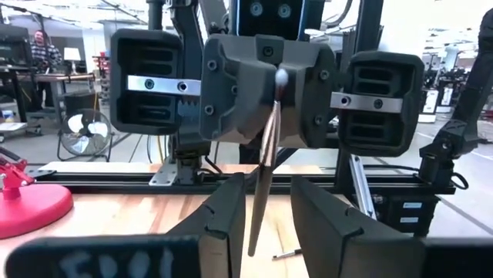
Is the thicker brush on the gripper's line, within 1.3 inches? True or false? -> true
